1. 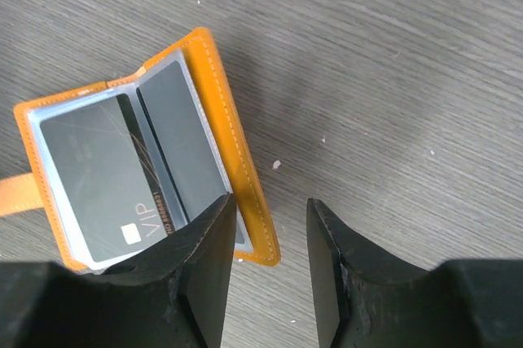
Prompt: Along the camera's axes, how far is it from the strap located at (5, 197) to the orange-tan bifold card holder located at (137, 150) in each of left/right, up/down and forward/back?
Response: right by 8.2 cm, up by 2.6 cm, back by 1.3 cm

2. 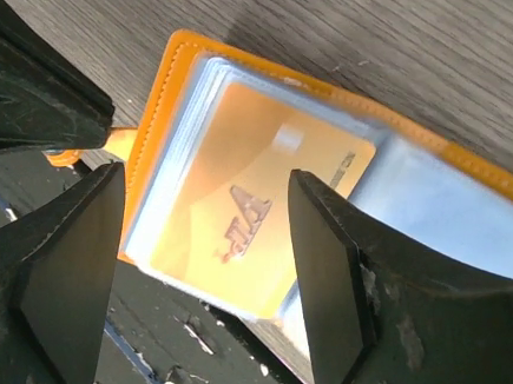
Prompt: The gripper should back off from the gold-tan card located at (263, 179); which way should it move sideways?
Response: left

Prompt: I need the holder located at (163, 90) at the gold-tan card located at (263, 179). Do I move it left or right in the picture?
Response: right

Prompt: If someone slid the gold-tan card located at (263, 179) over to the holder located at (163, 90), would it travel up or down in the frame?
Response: up

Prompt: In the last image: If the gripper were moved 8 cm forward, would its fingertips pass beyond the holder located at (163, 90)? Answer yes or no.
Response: yes

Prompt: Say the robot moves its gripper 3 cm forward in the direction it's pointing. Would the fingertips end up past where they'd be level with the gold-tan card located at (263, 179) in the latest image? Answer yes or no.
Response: yes

